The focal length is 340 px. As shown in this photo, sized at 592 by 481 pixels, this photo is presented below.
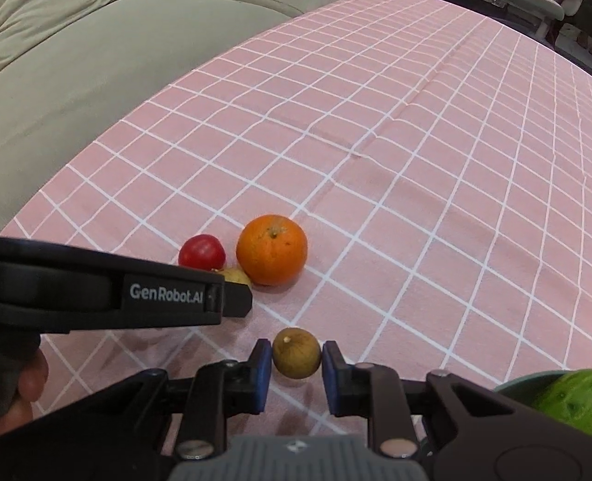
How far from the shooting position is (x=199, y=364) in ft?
0.629

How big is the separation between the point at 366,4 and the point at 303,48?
0.282 meters

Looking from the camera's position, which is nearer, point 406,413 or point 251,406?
point 406,413

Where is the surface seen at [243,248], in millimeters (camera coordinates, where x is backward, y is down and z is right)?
(-205, 5, -31)

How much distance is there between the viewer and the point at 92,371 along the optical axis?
7.28 inches

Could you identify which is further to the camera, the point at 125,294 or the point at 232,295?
the point at 232,295

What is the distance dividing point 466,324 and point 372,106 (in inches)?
9.27

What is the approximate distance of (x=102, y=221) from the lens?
0.829 ft

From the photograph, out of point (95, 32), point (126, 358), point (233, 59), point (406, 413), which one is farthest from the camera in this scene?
point (95, 32)

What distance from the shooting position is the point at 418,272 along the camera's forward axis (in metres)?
0.229

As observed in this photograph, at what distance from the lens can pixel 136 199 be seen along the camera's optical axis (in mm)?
264

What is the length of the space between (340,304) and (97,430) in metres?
0.176

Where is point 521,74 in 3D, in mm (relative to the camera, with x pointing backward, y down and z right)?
(-438, -284, 370)

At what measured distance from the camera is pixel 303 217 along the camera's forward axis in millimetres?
253

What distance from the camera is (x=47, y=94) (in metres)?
0.376

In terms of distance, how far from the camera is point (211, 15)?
52.5 centimetres

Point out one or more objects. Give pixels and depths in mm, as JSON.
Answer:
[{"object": "bumpy green vegetable", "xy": [578, 400], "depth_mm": 88}, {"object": "beige sofa", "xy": [48, 71], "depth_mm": 418}, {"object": "tomato", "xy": [201, 252], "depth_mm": 210}]

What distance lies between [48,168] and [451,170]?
16.23 inches
